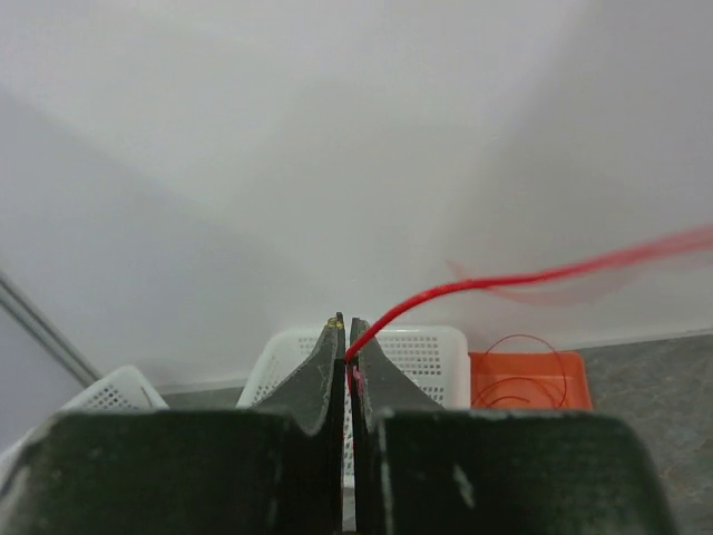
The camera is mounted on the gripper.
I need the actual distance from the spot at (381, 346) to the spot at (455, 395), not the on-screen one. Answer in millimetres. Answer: 161 millimetres
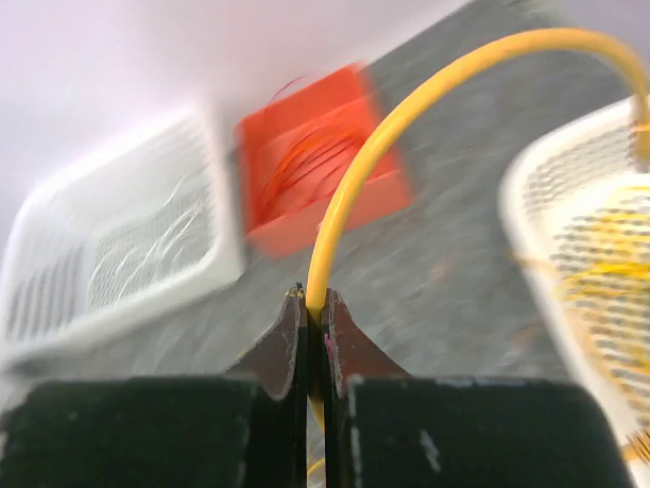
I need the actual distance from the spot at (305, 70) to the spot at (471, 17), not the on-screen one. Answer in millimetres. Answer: 240 millimetres
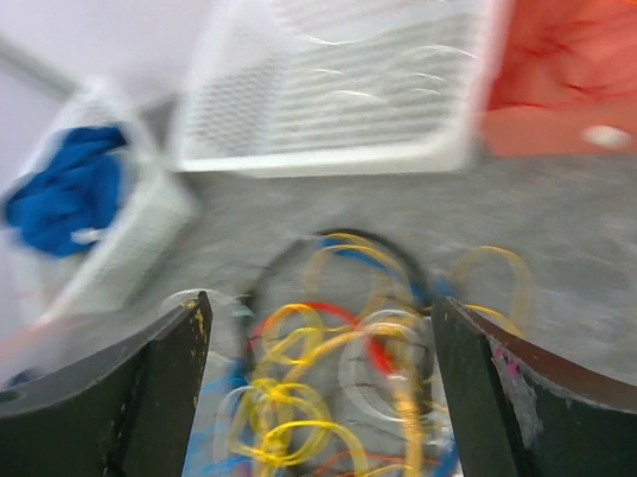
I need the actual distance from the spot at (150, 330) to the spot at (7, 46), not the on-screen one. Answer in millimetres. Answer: 858 millimetres
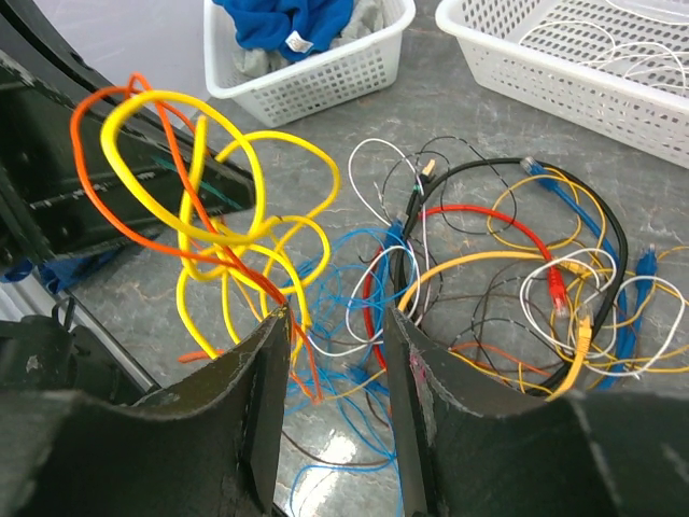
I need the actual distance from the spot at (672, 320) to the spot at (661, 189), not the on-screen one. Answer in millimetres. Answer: 135 millimetres
